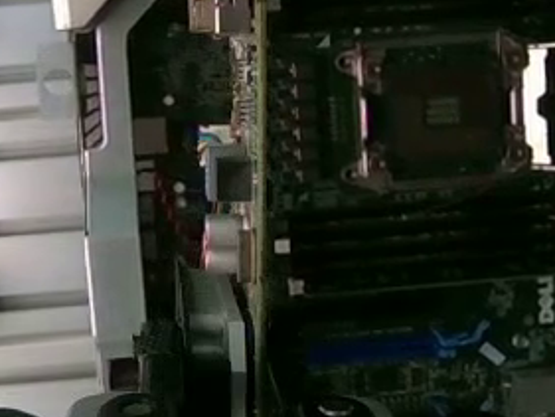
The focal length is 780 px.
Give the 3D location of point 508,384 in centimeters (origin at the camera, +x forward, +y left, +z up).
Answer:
(42.6, -11.6, -8.8)

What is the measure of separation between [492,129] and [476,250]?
6.0 cm

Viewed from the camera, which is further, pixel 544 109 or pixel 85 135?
pixel 544 109

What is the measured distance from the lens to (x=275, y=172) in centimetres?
38.9

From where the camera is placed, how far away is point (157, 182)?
364 millimetres

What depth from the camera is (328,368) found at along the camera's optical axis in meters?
0.410

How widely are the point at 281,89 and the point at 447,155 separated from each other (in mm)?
89

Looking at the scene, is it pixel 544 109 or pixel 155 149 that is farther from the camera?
pixel 544 109

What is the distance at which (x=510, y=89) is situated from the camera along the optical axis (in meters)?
0.396

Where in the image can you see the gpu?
(230, 127)

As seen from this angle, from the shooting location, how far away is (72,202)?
0.397 m

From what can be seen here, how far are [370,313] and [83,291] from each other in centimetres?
14.7

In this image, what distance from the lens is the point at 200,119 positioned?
1.248ft

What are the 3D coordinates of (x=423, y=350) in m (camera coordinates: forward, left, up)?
(0.414, -0.072, -0.070)

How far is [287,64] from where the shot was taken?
381 mm

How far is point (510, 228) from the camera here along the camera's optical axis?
409 mm

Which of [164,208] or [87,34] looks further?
[164,208]

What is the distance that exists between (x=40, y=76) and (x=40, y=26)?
15.7cm
